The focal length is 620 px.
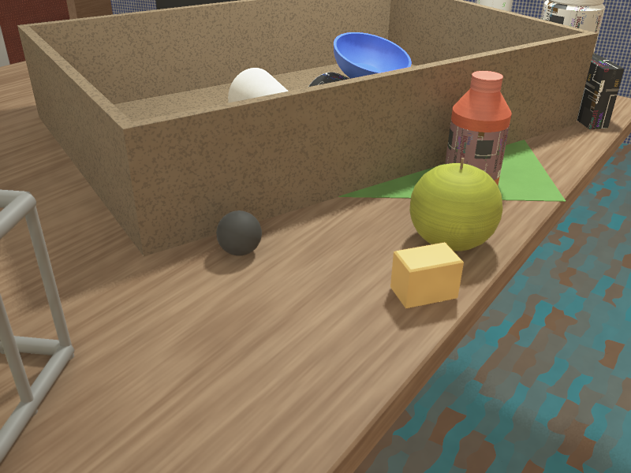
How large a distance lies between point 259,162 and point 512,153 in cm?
33.9

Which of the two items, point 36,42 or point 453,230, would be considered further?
point 36,42

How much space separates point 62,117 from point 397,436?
1.183m

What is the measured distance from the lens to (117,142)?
511 millimetres

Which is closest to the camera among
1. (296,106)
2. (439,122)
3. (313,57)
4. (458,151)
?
(296,106)

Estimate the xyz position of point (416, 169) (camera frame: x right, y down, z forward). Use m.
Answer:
(0.113, -0.075, 0.696)

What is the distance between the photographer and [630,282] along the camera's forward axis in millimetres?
2131

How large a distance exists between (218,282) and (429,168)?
1.008ft

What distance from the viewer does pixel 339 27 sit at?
1.019m

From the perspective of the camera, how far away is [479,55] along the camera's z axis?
0.676 m

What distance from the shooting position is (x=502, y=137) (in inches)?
24.59

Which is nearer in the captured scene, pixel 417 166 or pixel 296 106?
pixel 296 106

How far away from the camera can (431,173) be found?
541 mm

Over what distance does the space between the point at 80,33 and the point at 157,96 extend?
13.6 cm

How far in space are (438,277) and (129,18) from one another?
58.6cm

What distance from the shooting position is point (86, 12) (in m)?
2.468

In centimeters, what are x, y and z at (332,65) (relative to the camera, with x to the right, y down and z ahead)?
(2.9, -28.9, 104.2)

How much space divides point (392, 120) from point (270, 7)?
0.398 m

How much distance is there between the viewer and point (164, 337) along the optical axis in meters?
0.458

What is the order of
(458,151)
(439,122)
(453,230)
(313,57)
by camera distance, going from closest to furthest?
(453,230) → (458,151) → (439,122) → (313,57)

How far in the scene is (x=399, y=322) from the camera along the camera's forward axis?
0.475 m

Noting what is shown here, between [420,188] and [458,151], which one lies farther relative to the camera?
[458,151]

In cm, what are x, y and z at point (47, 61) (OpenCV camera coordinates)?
(-28.9, -18.9, 66.7)
